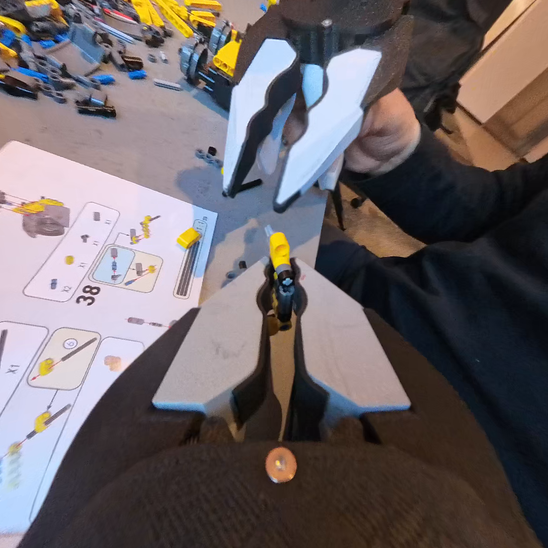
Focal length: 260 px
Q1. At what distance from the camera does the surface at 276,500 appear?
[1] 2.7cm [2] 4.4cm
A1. [2]

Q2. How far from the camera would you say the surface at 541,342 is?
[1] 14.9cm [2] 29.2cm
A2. [1]

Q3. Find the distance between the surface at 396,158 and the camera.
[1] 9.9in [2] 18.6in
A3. [1]

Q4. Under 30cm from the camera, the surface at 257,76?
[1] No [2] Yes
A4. [2]

